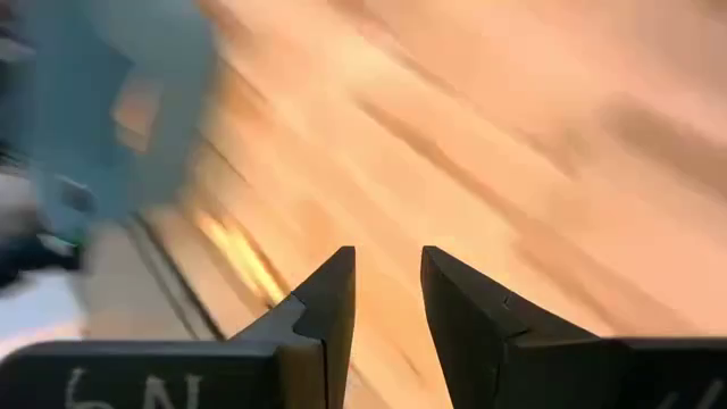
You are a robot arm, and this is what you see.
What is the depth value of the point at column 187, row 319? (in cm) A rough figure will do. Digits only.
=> 49
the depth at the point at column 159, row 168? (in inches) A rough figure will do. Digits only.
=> 15
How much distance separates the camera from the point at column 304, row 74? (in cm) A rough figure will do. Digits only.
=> 31
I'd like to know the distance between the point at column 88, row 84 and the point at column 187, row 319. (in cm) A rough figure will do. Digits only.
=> 32
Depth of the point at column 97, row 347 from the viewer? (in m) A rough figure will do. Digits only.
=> 0.04
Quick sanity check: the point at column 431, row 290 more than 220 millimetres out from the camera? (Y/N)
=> N
